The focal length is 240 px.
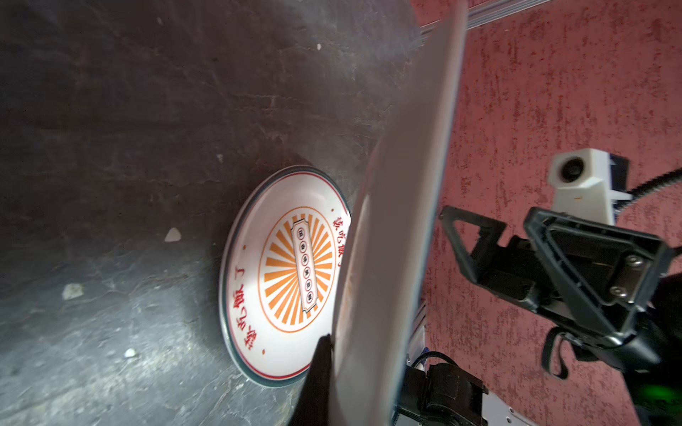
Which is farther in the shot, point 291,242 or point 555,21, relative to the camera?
point 555,21

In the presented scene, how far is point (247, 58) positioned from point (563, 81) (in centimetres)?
70.8

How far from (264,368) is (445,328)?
2.166 feet

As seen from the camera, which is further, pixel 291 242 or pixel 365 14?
pixel 365 14

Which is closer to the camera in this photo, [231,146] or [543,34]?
[231,146]

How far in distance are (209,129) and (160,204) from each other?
0.192 ft

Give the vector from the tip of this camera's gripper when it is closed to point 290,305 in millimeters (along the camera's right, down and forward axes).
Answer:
(-43, 30, 126)

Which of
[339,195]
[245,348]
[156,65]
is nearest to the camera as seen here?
[156,65]

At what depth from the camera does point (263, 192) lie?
0.590ft

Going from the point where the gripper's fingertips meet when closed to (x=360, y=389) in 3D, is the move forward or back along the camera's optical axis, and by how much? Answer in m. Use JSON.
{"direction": "back", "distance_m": 0.040}

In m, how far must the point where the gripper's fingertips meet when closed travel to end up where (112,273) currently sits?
0.125

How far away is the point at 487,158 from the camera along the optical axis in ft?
2.074

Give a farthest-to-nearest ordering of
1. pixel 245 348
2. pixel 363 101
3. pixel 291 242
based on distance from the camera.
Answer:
pixel 363 101
pixel 291 242
pixel 245 348

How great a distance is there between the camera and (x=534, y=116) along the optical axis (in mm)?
580

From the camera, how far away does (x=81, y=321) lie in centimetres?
11.7

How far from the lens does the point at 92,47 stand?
120 mm

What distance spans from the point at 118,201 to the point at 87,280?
0.039 m

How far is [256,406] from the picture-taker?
205 millimetres

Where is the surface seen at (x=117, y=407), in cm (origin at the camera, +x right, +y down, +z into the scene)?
(-11.9, 9.9, 12.9)

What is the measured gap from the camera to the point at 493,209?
2.057ft

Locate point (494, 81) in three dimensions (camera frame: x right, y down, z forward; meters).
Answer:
(0.405, -0.318, 0.623)

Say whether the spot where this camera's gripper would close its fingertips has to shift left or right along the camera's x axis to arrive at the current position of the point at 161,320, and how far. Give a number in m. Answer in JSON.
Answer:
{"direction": "left", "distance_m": 0.107}

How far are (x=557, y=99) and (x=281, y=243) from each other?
2.327 feet

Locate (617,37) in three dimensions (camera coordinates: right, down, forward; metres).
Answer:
(0.586, -0.342, 0.504)

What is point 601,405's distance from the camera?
1.711 feet

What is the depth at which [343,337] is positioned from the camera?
6.7 centimetres

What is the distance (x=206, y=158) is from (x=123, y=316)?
9.9cm
